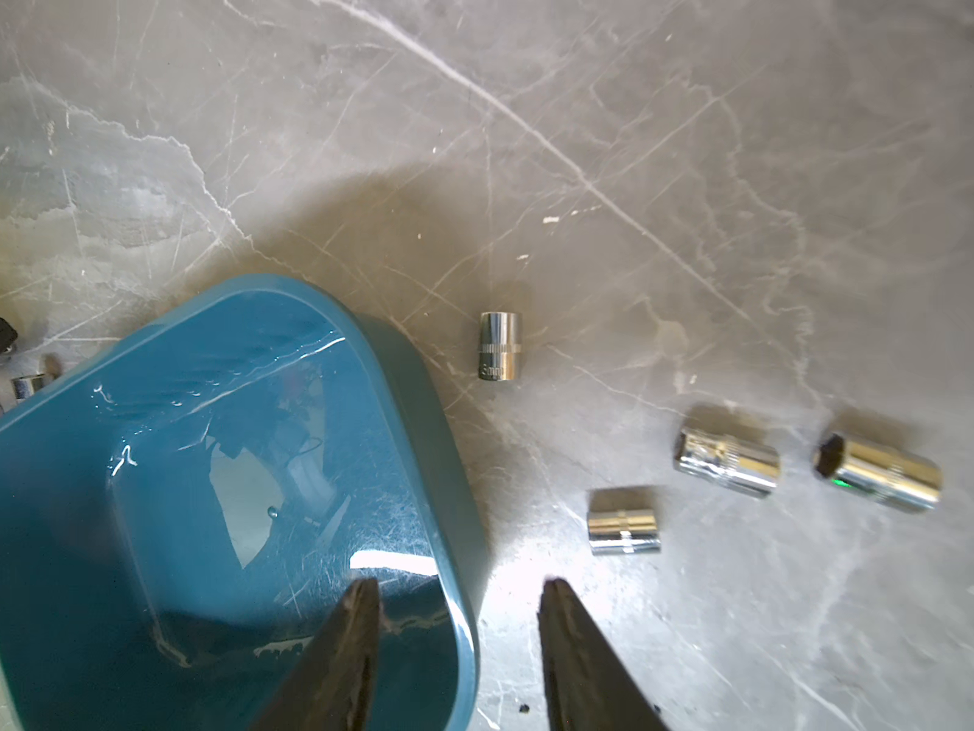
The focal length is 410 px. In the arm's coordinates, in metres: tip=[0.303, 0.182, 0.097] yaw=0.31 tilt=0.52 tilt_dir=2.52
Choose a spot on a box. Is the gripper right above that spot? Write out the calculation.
Box: pixel (209, 505)
Going straight down, the gripper lands at: (514, 480)
Gap right in the image ≈ -0.171 m
Gap up in the image ≈ -0.031 m
Image right, in the arm's axes = (cos(yaw), sin(yaw)) = (cos(0.31), sin(0.31)) = (0.952, 0.305)
Image up, in the arm's axes = (-sin(yaw), cos(yaw)) = (-0.305, 0.952)
Move = gap right × image right + gap up × image up = -0.171 × (0.952, 0.305) + (-0.031) × (-0.305, 0.952) = (-0.153, -0.082) m
Target = tip + move = (0.303, 0.182) + (-0.153, -0.082) = (0.150, 0.100) m
Length of the move = √((-0.153)² + (-0.082)²) = 0.174 m
Lined up (within 0.02 m)? 0.174 ≥ 0.02, so no
